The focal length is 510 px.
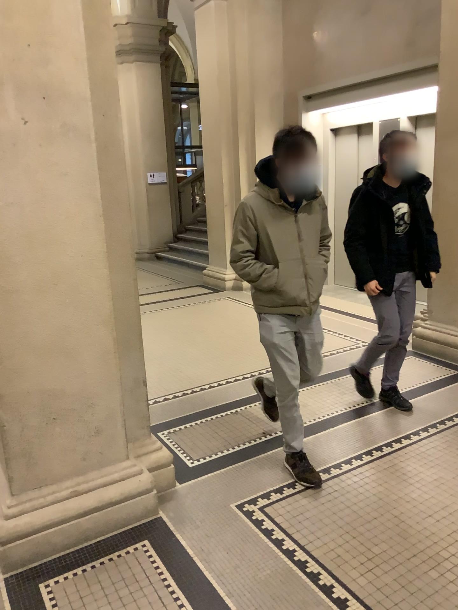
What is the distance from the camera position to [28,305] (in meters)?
2.11

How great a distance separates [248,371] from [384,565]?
7.69ft

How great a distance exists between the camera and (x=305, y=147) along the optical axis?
2.42 metres

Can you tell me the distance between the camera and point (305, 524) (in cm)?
236

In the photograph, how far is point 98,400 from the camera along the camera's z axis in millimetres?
2361

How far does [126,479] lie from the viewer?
2.44m

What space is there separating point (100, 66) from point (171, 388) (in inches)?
99.0

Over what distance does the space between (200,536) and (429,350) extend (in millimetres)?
2978

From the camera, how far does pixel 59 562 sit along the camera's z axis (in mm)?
2207

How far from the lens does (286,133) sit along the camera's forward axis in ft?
8.18

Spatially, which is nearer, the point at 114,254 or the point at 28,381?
the point at 28,381

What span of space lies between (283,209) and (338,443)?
1.47m

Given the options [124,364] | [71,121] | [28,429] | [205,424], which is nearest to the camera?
[71,121]

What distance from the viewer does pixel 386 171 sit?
3.20 meters

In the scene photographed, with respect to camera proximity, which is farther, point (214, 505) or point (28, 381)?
point (214, 505)

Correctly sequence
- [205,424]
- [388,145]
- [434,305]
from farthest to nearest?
[434,305] > [205,424] > [388,145]

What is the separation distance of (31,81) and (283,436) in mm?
2122

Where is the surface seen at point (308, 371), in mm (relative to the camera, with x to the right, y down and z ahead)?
(449, 414, 2854)

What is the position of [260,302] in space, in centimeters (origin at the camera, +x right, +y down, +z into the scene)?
(17, 2, 262)

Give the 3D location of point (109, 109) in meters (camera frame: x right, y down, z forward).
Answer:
(-0.51, -0.82, 2.20)

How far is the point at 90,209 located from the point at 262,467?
66.6 inches

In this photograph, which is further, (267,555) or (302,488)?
(302,488)

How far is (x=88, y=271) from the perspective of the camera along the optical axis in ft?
7.35
